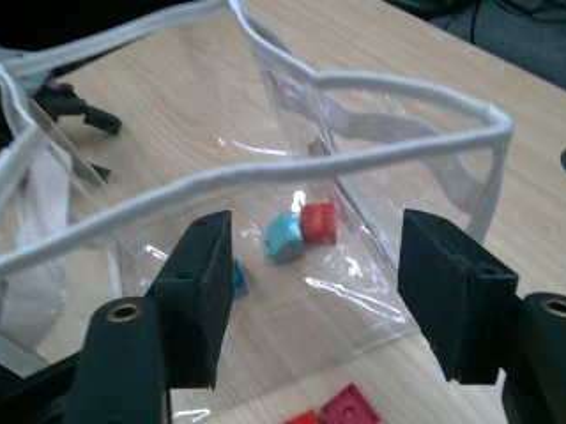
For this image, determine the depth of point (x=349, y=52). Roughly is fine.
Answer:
51 centimetres from the camera.
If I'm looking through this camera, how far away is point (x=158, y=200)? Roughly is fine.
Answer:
Depth: 15 centimetres.
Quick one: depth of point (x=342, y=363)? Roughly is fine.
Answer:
Roughly 30 centimetres.
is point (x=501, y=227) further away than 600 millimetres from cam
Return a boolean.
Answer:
false
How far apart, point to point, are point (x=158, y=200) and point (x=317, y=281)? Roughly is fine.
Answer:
Straight line: 22 centimetres.
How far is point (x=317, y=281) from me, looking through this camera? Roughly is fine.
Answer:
I'd estimate 34 centimetres.
